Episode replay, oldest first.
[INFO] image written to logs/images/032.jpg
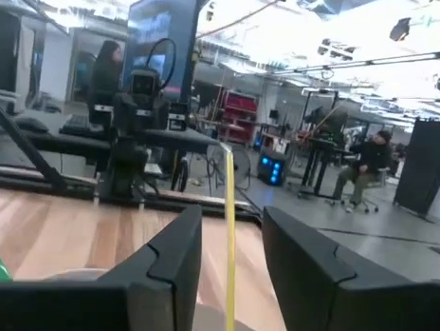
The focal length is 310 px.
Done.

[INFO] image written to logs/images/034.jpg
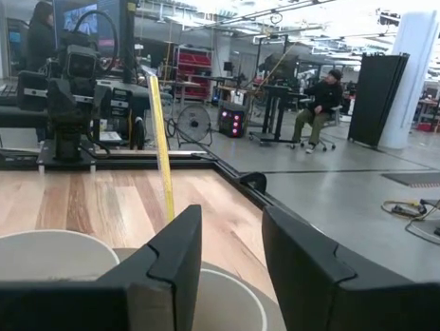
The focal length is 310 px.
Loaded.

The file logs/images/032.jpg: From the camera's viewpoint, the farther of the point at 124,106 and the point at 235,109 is the point at 235,109.
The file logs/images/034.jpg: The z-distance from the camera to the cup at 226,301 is 0.23 metres.
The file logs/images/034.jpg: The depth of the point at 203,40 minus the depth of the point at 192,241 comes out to 5.43 metres.
